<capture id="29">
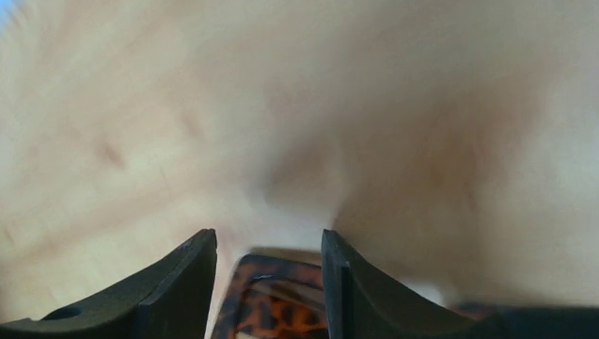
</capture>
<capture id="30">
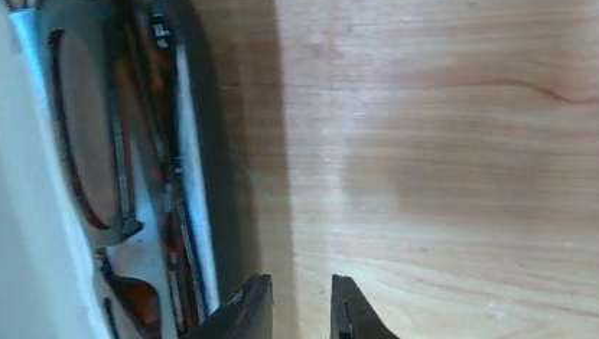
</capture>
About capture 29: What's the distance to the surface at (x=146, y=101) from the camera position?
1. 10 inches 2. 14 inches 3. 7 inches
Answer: 3
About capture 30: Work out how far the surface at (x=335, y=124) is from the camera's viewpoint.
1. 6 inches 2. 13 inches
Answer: 1
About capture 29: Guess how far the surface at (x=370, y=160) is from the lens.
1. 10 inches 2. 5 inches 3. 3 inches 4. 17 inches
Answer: 2
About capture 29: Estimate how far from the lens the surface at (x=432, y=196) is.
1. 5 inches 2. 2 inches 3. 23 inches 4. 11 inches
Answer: 1
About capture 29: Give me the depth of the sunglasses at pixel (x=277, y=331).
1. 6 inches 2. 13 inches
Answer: 1
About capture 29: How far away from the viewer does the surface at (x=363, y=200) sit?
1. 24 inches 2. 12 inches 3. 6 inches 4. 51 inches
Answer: 3
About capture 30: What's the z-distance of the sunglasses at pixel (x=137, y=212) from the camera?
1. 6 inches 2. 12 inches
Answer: 1
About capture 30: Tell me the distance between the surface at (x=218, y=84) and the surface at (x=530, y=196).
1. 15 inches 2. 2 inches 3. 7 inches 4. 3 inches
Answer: 4
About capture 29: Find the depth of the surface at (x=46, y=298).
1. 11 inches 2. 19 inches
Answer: 1
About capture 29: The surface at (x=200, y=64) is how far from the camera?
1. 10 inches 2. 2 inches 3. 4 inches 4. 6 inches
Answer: 4
